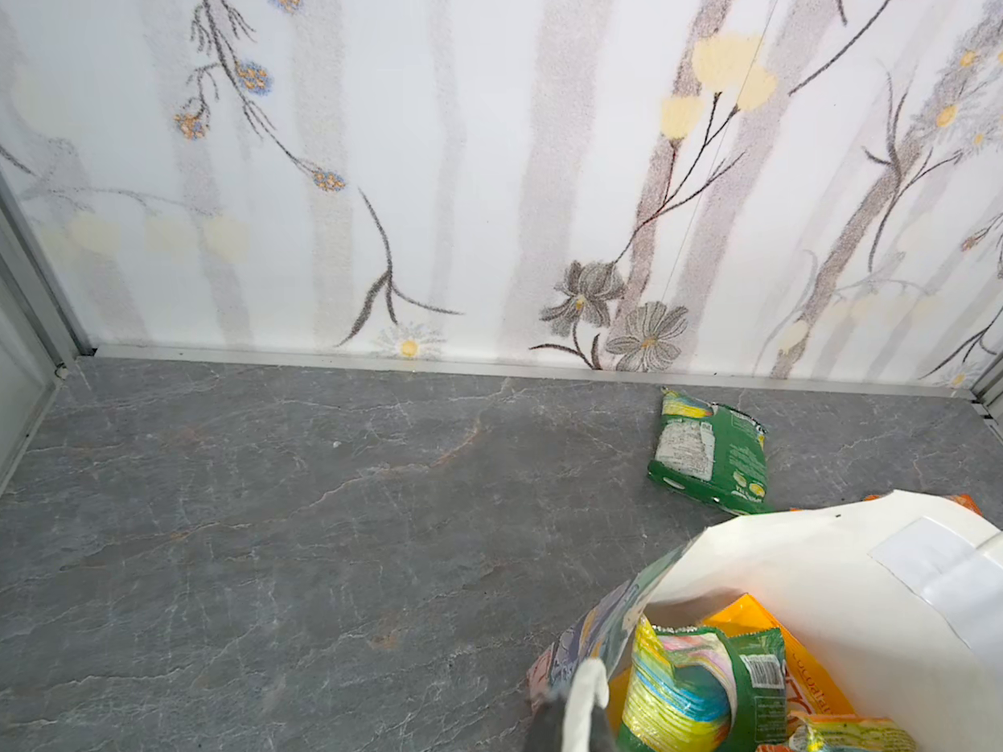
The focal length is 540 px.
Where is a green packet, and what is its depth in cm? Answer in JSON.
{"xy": [710, 453], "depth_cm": 55.8}
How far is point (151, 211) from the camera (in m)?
0.456
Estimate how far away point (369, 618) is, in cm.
41.2
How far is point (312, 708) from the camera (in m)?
0.367
